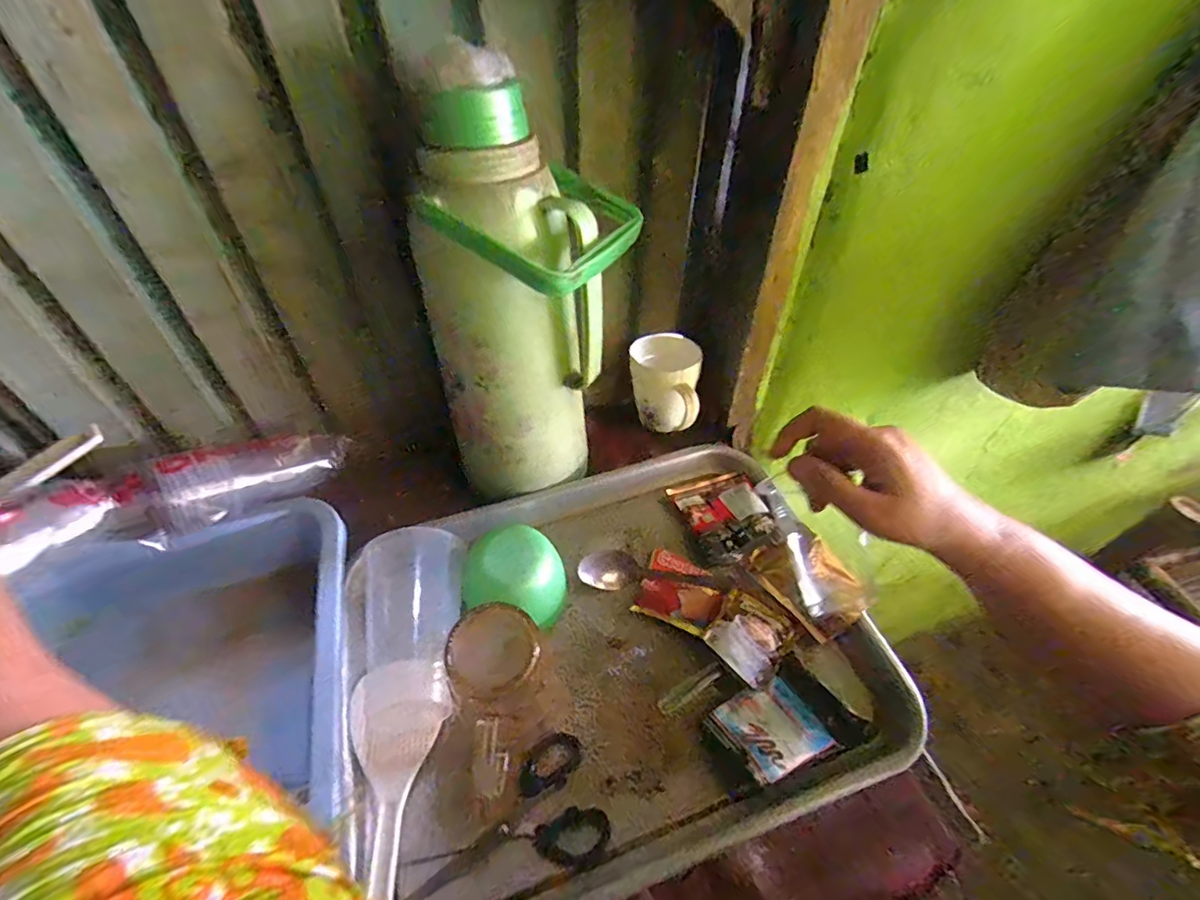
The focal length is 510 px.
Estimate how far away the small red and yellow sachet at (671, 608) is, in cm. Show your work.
Edge pixels: (639, 586), (718, 616)
Real size ≈ 7.8 cm
Size in pixels = √((718 - 639)² + (616 - 586)²) = 85 px
Distance = focal length · real size / size in pixels = 510 · 7.8 / 85 = 46.8 cm
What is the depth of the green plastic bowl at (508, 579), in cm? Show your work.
Edge pixels: (461, 577), (567, 577)
Real size ≈ 9.3 cm
Size in pixels = 567 - 461 = 106 px
Distance = focal length · real size / size in pixels = 510 · 9.3 / 106 = 44.7 cm
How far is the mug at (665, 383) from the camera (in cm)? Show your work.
Edge pixels: (665, 332), (665, 434)
Real size ≈ 12.1 cm
Size in pixels = 434 - 332 = 102 px
Distance = focal length · real size / size in pixels = 510 · 12.1 / 102 = 60.5 cm
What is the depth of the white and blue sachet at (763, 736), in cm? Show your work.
Edge pixels: (737, 692), (803, 766)
Real size ≈ 7.5 cm
Size in pixels = √((803 - 737)² + (766 - 692)²) = 99 px
Distance = focal length · real size / size in pixels = 510 · 7.5 / 99 = 38.6 cm
